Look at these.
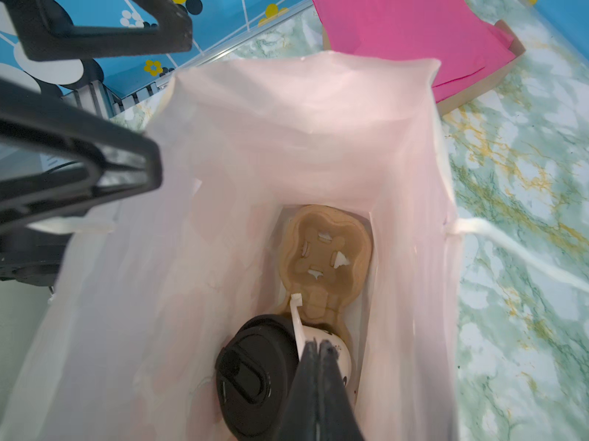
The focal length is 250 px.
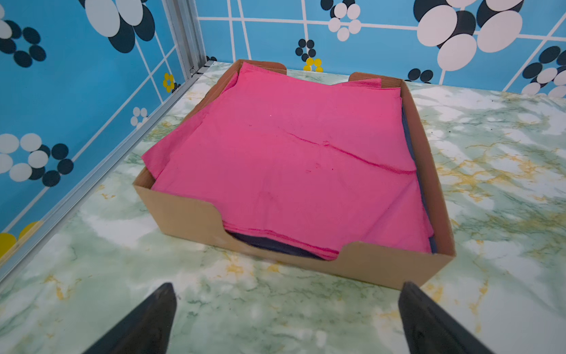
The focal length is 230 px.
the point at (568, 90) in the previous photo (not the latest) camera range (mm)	328
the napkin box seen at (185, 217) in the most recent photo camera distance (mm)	166
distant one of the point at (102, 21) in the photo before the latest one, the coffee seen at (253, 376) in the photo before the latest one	point at (102, 21) in the photo before the latest one
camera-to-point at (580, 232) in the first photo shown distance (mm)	289
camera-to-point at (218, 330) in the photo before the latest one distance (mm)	204
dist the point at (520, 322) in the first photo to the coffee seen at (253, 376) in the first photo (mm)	320
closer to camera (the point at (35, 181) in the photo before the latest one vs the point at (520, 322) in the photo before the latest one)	point at (35, 181) in the photo before the latest one
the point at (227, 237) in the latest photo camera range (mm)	171
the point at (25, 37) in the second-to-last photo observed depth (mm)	126
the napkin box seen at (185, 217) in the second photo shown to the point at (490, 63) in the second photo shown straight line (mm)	508
